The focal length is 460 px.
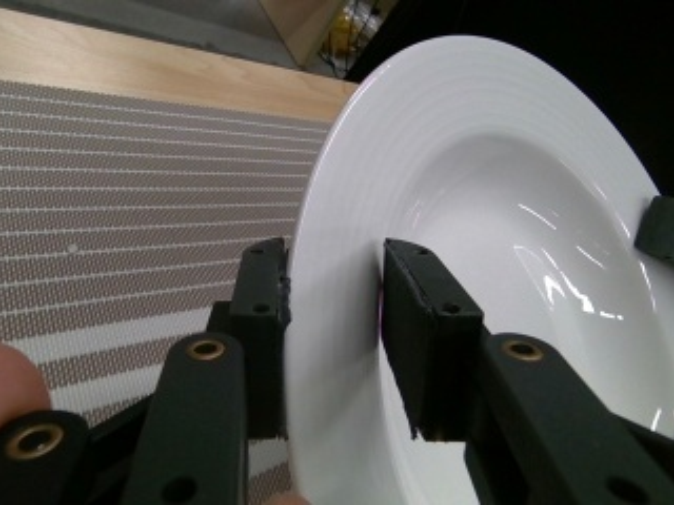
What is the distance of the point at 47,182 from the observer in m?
0.208

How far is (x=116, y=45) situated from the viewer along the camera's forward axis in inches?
11.78

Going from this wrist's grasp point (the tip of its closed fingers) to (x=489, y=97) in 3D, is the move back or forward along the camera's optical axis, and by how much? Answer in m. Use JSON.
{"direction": "forward", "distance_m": 0.047}

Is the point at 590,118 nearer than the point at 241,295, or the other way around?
the point at 241,295

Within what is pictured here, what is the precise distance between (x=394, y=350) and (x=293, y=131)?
0.961 ft

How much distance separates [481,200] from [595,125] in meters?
0.059

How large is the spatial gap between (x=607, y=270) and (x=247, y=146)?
0.739 ft

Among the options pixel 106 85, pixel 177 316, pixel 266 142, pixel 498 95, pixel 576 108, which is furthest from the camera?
pixel 266 142

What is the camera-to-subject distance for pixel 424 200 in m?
0.150

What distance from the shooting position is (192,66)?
33.2 cm

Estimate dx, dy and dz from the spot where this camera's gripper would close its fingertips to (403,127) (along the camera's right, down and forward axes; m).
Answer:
(0.018, -0.040, 0.011)

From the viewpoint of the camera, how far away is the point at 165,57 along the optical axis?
32.0cm

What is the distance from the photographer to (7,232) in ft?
0.601

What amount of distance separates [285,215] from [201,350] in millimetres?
230

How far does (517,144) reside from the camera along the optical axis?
0.172 m

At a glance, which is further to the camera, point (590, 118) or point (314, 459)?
point (590, 118)

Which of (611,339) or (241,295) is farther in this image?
(611,339)

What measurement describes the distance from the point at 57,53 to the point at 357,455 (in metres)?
0.294

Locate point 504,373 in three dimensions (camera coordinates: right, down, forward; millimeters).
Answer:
(23, 17, 67)

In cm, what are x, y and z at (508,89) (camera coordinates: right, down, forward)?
(6.0, -5.8, 16.8)

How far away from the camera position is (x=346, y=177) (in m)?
0.103

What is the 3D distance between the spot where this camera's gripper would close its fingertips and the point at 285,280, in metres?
0.027

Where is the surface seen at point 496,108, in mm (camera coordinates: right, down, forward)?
(54, -49, 162)

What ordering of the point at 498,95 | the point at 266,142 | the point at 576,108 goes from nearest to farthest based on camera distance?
the point at 498,95 < the point at 576,108 < the point at 266,142

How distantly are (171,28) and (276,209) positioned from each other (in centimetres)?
131.4

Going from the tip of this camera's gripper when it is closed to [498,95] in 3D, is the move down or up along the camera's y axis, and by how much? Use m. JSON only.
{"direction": "up", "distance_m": 0.061}

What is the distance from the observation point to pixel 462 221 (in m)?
0.171
